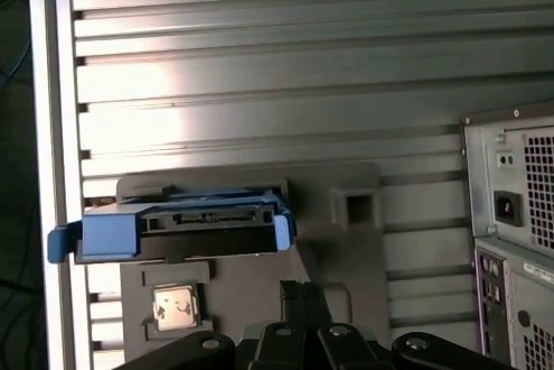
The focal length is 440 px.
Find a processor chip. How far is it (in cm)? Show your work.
Pixel: (175, 302)
Edges: (153, 309), (197, 306)
Span in pixels = sqrt((197 - 153)**2 + (309 - 306)**2) = 44 px
Physical span ~ 3.5 cm
Depth = focal length * physical span / span in pixels = 440 * 3.5 / 44 = 35.0 cm
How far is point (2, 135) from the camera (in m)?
1.198
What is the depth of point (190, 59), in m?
0.379
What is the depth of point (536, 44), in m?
0.384
